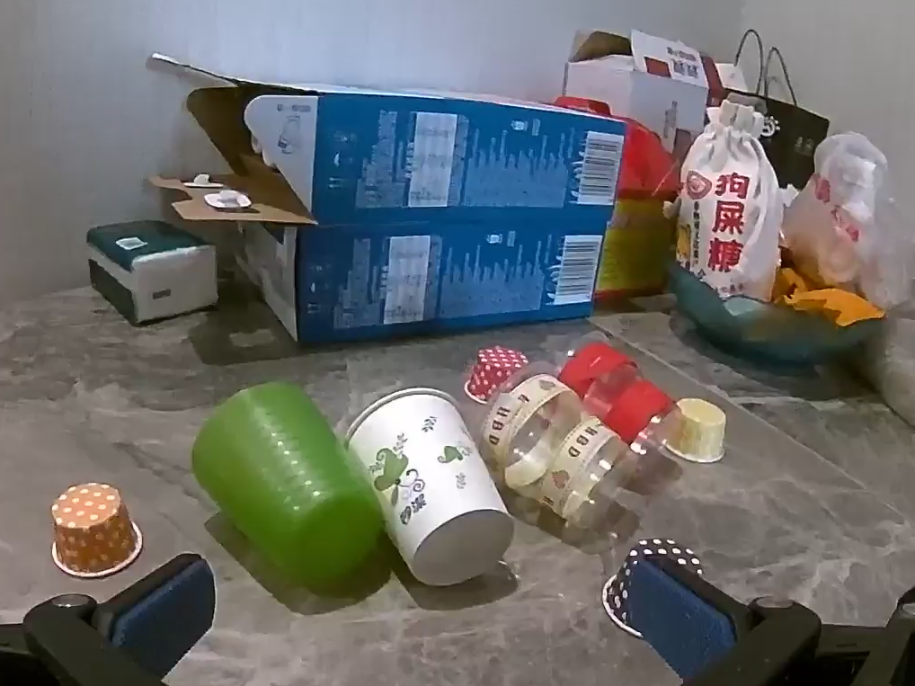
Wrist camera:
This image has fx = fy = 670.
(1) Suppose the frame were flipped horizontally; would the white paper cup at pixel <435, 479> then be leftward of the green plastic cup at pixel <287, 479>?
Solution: Yes.
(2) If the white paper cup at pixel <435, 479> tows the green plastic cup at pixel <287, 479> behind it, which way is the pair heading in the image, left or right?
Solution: Right.
